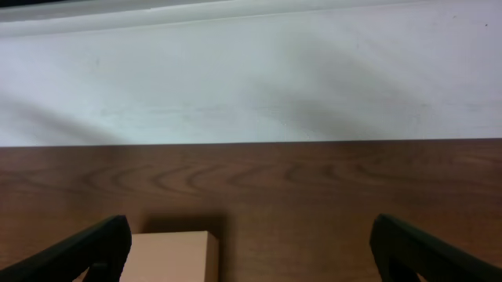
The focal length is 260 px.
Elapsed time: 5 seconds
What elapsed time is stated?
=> The stated elapsed time is 5 seconds.
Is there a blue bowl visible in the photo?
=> No, there is no blue bowl visible in the photo.
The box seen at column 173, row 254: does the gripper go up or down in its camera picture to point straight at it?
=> The answer is down.
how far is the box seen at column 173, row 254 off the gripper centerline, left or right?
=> 13.3 cm left to line up with the box seen at column 173, row 254.
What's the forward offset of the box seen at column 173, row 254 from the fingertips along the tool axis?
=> 24.8 cm or so.
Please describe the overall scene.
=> The photo shows a brown wood-grain surface with a pale, plain surface beyond it. A light-coloured, box-like object stands near the lower left, partly cut off by the bottom edge. Dark gripper fingers are visible at the two lower corners.
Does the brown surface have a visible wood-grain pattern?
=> Yes, it does.
